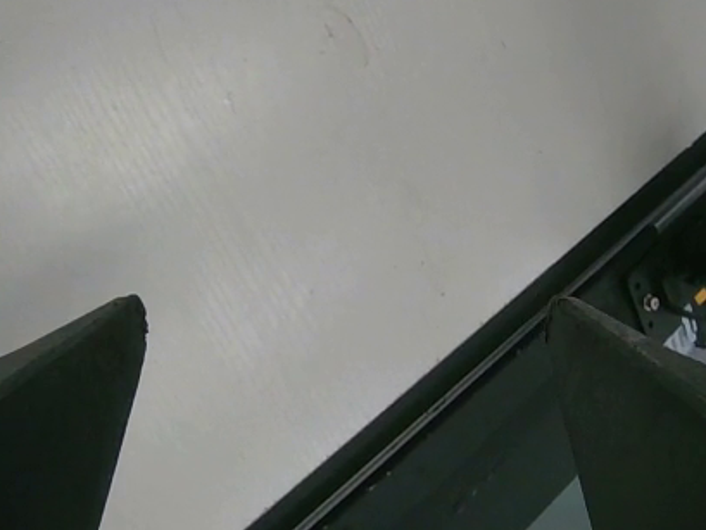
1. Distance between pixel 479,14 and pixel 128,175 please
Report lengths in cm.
The segment joining pixel 479,14 and pixel 128,175 has a length of 26 cm.
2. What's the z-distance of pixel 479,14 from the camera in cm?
Looking through the camera, pixel 479,14 is about 46 cm away.
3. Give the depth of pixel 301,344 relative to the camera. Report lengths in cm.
The estimated depth of pixel 301,344 from the camera is 42 cm.
